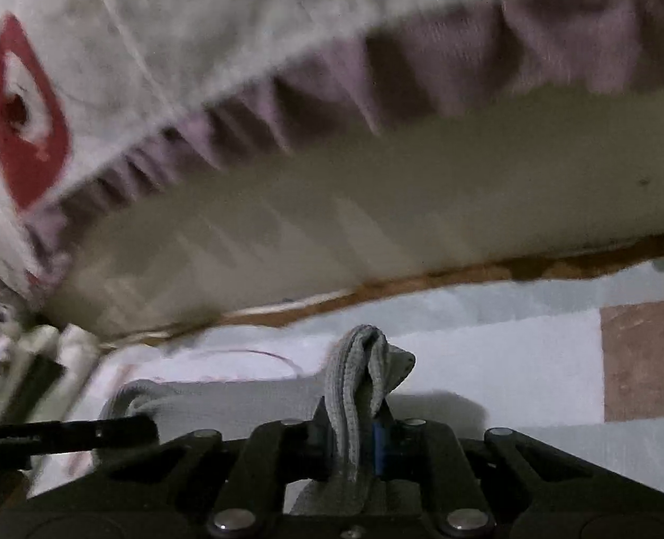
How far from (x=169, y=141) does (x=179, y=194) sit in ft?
0.208

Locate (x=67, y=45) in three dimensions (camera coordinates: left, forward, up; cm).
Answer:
(22.3, 23.7, 19.9)

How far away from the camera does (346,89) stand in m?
0.179

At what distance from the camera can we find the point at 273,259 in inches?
13.33

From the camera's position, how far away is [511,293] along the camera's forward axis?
0.220 m

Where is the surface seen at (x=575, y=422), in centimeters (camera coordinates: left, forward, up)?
(-10.7, 13.9, -6.4)

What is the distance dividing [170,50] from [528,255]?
265 millimetres

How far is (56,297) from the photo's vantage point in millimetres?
672

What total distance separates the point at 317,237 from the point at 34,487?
25.24 inches

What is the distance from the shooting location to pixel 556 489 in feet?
0.179

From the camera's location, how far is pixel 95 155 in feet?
1.021

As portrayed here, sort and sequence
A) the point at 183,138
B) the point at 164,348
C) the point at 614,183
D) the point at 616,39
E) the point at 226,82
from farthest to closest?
the point at 164,348 → the point at 183,138 → the point at 226,82 → the point at 614,183 → the point at 616,39

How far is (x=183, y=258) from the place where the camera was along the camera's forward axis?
1.291 ft

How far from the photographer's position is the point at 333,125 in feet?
0.682

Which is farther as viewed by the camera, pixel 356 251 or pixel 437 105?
pixel 356 251

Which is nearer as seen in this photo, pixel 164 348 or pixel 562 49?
pixel 562 49

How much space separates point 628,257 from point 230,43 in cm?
25.6

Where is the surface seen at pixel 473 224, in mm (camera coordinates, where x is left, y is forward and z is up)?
(-88, 236, 30)

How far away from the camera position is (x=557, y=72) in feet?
0.426

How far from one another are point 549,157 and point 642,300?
9.1cm

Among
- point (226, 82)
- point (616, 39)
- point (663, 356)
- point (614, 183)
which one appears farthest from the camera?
point (226, 82)

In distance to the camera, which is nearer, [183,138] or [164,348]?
[183,138]

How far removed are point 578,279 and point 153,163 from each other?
0.315 meters
